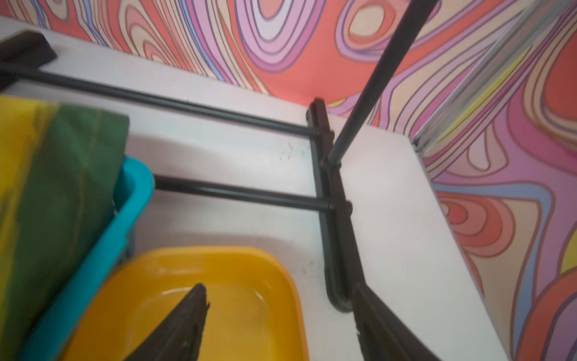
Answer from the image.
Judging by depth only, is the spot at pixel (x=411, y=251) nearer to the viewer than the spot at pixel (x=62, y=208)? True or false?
False.
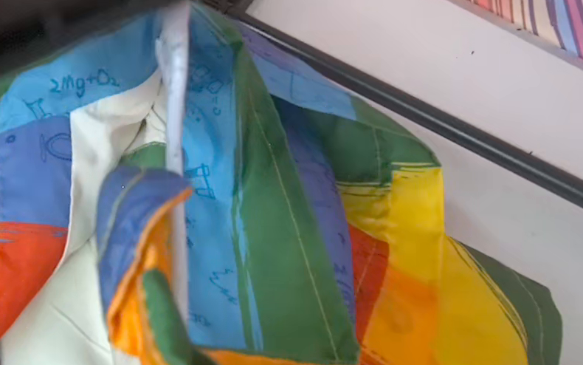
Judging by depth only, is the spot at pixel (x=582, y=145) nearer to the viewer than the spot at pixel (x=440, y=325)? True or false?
False.
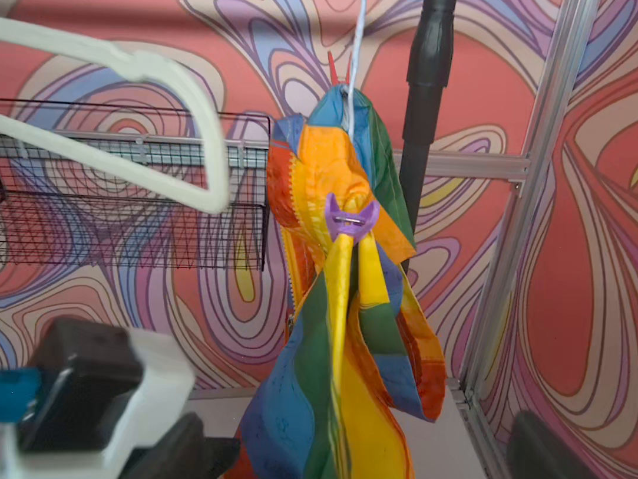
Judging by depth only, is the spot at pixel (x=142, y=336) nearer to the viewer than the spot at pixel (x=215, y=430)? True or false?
True.
